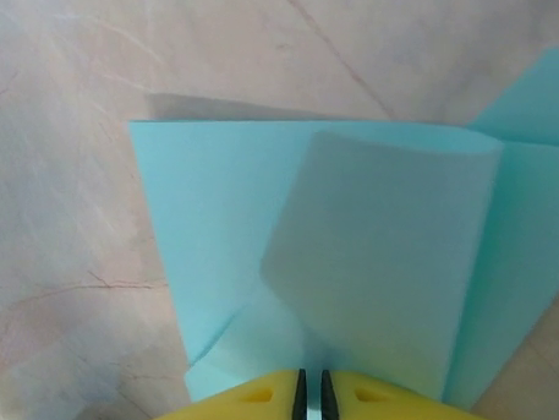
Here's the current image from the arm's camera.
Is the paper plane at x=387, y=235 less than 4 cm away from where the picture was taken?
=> No.
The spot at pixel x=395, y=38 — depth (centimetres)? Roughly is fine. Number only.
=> 6
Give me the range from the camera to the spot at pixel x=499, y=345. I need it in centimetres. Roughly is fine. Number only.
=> 7
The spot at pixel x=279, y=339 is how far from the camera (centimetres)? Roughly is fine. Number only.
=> 9
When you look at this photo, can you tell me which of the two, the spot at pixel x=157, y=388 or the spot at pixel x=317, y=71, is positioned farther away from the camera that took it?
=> spot at pixel x=157, y=388
